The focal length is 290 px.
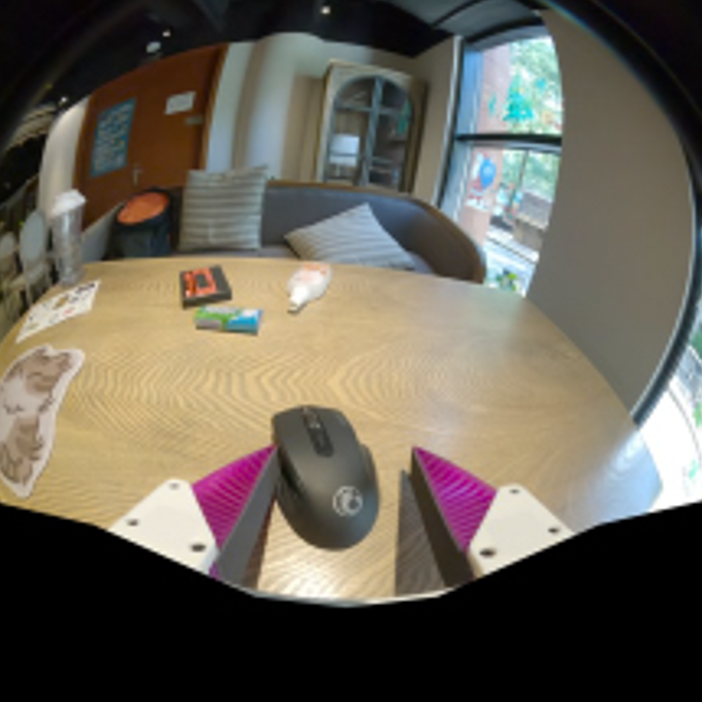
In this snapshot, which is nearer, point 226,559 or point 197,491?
point 226,559

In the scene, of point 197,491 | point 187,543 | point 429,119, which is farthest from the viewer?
point 429,119

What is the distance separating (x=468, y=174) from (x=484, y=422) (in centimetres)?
203.5

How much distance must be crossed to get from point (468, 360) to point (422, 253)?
3.731 ft

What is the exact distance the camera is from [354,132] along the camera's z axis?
1832 millimetres

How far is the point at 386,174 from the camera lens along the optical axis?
215.3cm

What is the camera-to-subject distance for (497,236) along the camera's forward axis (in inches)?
57.04

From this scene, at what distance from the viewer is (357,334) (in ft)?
1.224

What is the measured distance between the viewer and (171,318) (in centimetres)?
34.0

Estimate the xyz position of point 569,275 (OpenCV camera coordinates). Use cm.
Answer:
(82.9, -28.1, 81.0)

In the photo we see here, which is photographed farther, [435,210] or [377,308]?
[435,210]

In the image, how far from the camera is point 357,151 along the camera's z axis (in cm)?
193.4

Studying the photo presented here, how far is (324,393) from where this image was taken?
27.7 cm

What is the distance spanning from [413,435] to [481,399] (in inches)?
4.28

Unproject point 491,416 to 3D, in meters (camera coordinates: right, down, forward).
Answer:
(0.153, 0.071, 0.280)

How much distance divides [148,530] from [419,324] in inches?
16.15

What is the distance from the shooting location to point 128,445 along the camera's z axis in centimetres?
17.9

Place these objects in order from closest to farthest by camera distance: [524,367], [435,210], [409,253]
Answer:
1. [524,367]
2. [435,210]
3. [409,253]

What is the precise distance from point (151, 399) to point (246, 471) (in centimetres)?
17.6

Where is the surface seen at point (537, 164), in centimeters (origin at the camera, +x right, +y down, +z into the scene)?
(97.5, -96.2, 98.4)

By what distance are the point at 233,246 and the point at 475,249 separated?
3.586ft

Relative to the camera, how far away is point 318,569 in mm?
140
